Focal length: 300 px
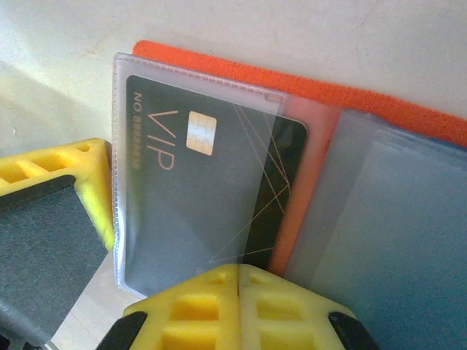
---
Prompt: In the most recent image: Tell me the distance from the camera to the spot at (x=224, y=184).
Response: The estimated depth of the spot at (x=224, y=184) from the camera is 85 millimeters.

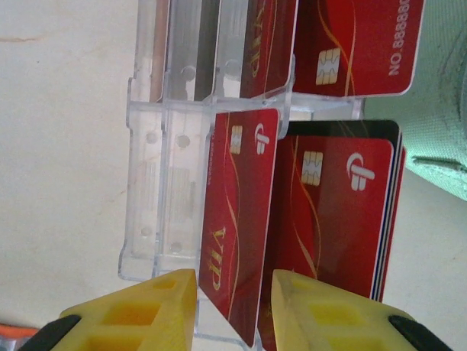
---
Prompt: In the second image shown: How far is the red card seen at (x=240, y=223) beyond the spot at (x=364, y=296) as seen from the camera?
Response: Relative to the spot at (x=364, y=296), the red card seen at (x=240, y=223) is further back by 28 millimeters.

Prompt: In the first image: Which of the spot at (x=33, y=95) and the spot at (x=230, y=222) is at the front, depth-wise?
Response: Between the spot at (x=33, y=95) and the spot at (x=230, y=222), the one closer to the camera is the spot at (x=230, y=222).

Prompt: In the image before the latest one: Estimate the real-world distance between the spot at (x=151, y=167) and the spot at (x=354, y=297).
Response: The segment joining the spot at (x=151, y=167) and the spot at (x=354, y=297) has a length of 70 millimeters.

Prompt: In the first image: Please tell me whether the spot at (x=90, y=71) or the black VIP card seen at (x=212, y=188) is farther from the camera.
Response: Of the spot at (x=90, y=71) and the black VIP card seen at (x=212, y=188), the more distant from the viewpoint is the spot at (x=90, y=71).

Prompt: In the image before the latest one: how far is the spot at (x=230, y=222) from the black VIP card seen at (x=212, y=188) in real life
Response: The black VIP card seen at (x=212, y=188) and the spot at (x=230, y=222) sit about 11 millimeters from each other.

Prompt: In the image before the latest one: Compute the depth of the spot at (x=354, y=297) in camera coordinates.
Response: The camera sees the spot at (x=354, y=297) at a depth of 78 millimeters.

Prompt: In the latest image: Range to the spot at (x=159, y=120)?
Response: The depth of the spot at (x=159, y=120) is 190 millimeters.

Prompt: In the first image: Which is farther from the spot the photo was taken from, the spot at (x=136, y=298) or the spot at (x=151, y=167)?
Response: Out of the spot at (x=136, y=298) and the spot at (x=151, y=167), the one further from the camera is the spot at (x=136, y=298).

